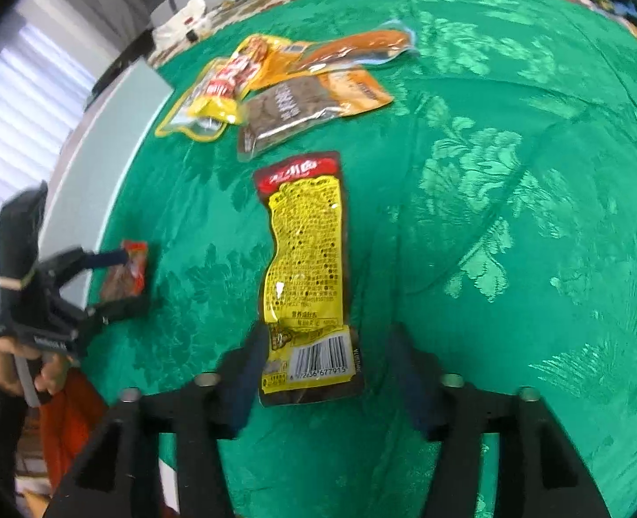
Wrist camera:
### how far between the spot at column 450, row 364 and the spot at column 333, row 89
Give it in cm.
21.3 centimeters

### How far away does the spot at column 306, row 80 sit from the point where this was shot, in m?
0.202 meters

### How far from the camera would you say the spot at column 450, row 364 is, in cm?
11.5 centimeters

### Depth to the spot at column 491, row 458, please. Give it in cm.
8.9 centimeters

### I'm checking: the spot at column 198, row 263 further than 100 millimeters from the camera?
Yes

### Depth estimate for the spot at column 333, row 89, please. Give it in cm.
19.3 centimeters

